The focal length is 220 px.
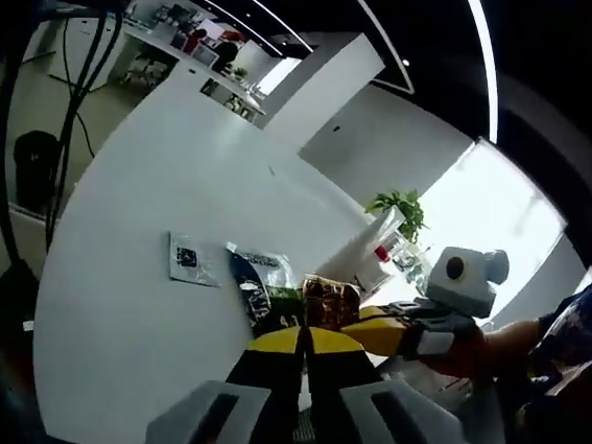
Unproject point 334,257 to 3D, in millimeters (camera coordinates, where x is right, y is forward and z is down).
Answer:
(54, 303, 50)

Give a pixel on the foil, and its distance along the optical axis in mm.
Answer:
[329,302], 142 mm

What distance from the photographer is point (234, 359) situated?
170 mm

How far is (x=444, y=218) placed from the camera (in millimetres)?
2215

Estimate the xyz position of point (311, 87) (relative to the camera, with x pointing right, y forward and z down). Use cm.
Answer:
(18.5, 237.4, -167.4)

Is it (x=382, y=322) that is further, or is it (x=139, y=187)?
(x=139, y=187)

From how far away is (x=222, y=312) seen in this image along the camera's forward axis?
8.03 inches

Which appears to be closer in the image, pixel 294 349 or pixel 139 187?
pixel 294 349

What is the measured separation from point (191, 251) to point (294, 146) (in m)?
2.894

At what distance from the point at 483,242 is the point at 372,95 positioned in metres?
2.820

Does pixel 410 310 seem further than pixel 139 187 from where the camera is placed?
No

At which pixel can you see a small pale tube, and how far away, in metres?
(358, 258), 0.288 metres

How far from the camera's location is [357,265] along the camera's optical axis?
0.963 feet

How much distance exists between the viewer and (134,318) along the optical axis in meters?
0.130

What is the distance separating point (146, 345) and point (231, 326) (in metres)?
0.092

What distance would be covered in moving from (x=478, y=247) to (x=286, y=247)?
257.3 centimetres

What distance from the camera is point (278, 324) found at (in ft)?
0.786

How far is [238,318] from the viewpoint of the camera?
0.213 meters

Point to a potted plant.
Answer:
(399, 210)

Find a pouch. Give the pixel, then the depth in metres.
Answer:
(263, 286), 0.270 metres

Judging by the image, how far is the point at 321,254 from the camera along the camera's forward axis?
1.601 feet
